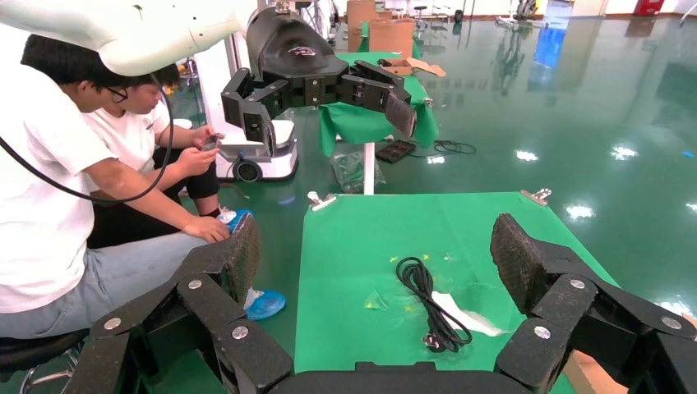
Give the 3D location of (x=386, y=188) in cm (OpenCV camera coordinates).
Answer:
(20.5, -7.2, 206.8)

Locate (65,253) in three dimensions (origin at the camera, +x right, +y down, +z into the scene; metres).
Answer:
(-0.663, 0.122, 0.824)

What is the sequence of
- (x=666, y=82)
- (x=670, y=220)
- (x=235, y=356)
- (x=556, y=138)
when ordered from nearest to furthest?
(x=235, y=356) → (x=670, y=220) → (x=556, y=138) → (x=666, y=82)

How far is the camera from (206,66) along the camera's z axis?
1995 mm

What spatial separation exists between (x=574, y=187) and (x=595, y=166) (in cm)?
34.5

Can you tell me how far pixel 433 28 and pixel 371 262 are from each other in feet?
16.349

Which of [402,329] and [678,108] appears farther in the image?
[678,108]

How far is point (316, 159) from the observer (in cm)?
271.1

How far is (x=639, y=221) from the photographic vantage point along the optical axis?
1.793 metres

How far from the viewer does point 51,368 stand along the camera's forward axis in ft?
4.179

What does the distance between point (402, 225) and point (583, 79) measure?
378.3 cm

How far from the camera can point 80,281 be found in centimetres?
87.6

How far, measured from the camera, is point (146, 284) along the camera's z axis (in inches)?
38.22

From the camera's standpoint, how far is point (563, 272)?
0.341 feet

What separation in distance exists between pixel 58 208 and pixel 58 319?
0.908ft

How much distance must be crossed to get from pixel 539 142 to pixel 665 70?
256.3 cm

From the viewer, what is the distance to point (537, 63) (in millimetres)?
4040

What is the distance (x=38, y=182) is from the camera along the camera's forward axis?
2.449ft

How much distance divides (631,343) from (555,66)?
15.437 feet

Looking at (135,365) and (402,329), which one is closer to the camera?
(135,365)

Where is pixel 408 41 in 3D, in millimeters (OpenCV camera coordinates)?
(393, -1099, 2458)

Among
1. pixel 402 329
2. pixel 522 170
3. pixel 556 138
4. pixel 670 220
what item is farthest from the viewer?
pixel 556 138

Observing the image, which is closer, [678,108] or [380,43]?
[380,43]
